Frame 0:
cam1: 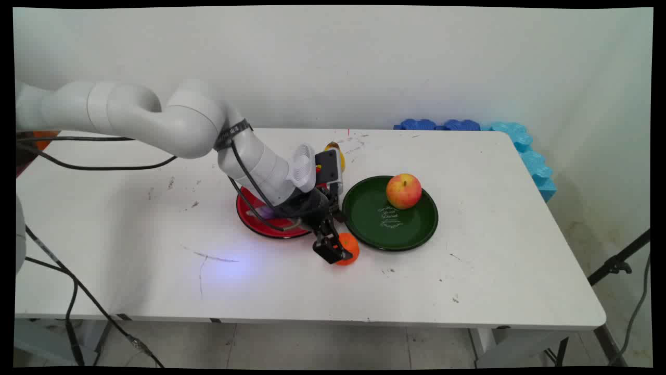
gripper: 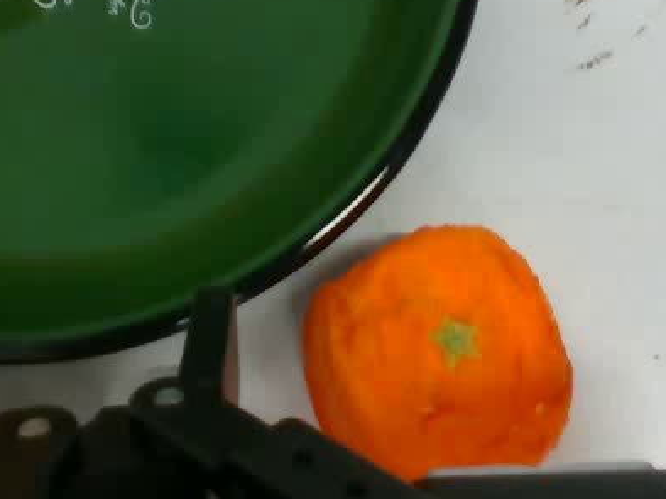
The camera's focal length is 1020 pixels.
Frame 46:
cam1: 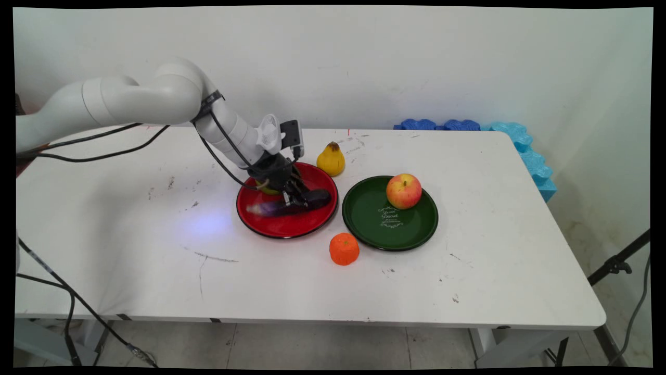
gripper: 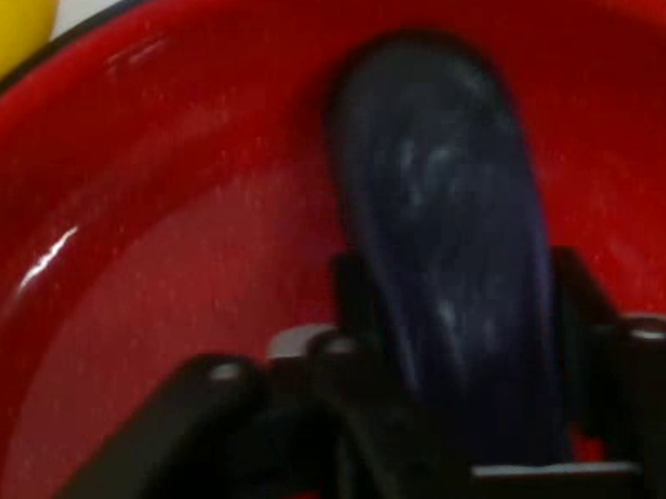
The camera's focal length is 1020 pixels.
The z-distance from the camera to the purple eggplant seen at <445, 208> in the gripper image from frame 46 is 7.3 in.
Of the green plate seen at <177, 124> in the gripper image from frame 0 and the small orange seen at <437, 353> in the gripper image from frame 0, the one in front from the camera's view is the small orange.
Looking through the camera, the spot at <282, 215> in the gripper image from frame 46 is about 8.8 in away.
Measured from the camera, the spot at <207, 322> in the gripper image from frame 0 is 6.3 in away.
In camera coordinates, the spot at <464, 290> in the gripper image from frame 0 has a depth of 8.3 in.
